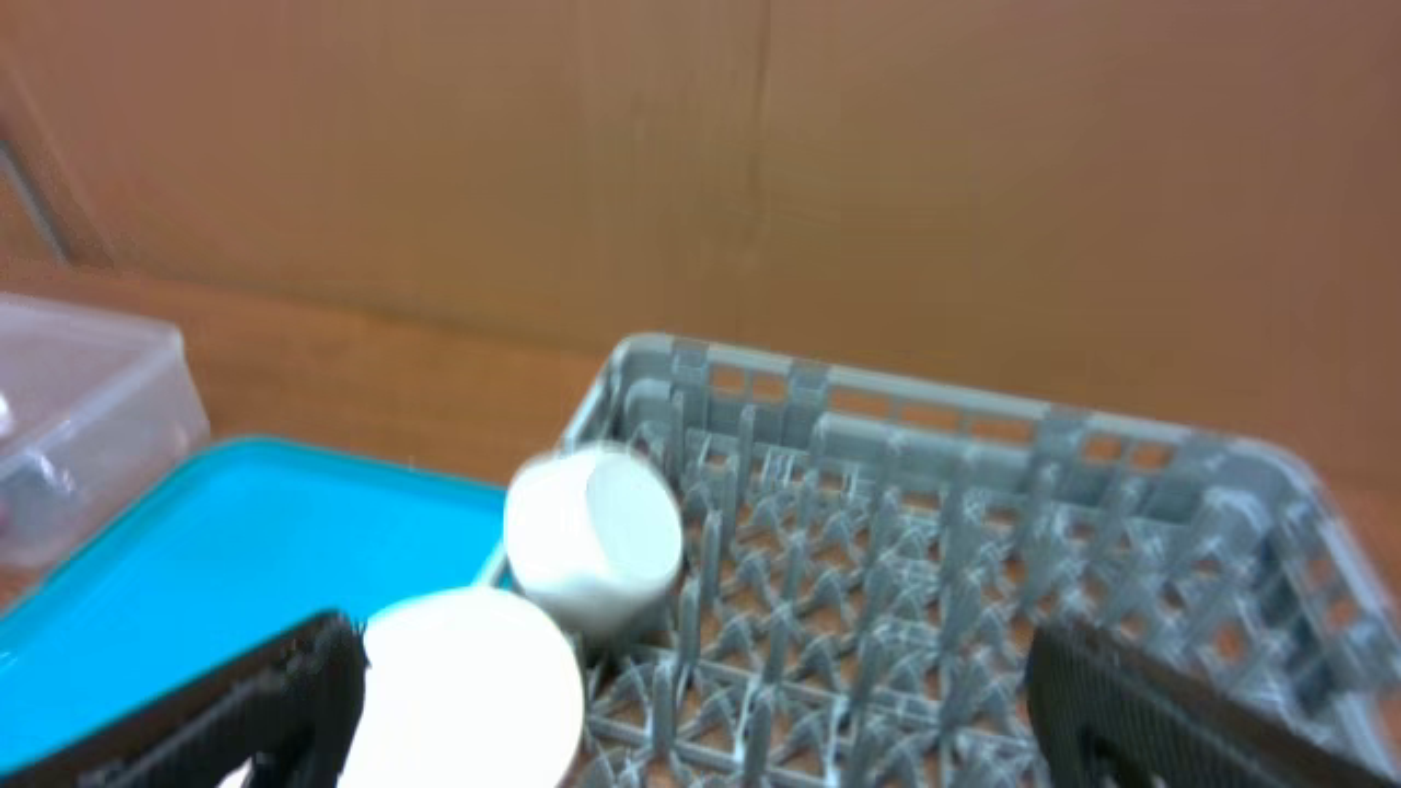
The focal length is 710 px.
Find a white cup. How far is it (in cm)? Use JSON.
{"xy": [592, 504], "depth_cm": 40.1}
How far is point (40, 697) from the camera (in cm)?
43.0
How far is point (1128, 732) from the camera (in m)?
0.074
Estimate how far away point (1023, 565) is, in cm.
51.8
